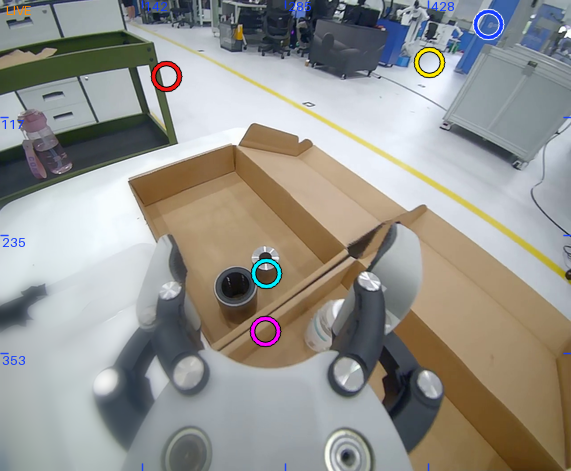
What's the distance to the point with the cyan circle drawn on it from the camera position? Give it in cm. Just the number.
29.9

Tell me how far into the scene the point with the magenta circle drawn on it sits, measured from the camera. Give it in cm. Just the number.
24.6

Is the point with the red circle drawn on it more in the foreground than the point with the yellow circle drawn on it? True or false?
True.

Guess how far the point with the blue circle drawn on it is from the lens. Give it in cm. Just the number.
406.2

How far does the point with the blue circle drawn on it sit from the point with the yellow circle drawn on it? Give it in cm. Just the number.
141.0

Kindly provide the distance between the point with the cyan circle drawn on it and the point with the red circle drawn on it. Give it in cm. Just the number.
339.6

